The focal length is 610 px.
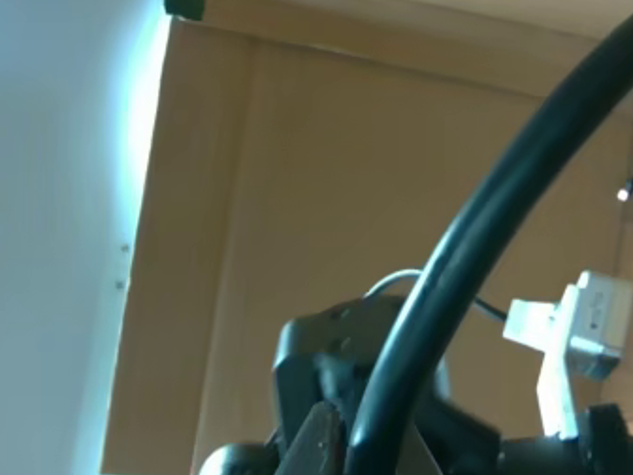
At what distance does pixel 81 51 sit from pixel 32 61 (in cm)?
19.0

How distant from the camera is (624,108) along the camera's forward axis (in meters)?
0.923

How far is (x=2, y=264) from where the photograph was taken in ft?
7.969

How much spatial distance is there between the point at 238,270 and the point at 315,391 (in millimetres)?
720

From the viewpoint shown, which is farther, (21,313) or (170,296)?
(21,313)

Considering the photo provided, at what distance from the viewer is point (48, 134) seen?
94.39 inches

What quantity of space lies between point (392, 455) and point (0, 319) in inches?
105.21

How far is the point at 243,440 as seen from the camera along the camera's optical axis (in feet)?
3.108

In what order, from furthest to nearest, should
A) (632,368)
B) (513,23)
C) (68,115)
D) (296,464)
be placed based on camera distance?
(68,115) > (513,23) > (632,368) > (296,464)

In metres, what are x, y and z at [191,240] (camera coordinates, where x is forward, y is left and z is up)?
(0.951, 0.188, -0.003)

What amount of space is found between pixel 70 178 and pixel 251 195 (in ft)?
5.542

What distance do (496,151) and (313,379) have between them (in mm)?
770

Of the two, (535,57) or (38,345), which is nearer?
(535,57)

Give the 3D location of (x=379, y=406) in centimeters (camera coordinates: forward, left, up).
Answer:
(7.5, -0.8, -2.0)

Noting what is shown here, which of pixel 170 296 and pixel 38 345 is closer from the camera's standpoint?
pixel 170 296

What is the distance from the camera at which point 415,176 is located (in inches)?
36.77

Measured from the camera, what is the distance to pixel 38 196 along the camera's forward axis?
2.411m

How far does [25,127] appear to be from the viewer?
239.9 cm

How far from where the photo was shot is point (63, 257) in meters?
2.420

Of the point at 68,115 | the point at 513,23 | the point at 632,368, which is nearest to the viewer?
the point at 632,368

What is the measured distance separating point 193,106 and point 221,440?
510 millimetres

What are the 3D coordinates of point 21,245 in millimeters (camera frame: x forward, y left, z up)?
(2423, 1121, -30)

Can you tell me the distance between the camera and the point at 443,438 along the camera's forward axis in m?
0.250
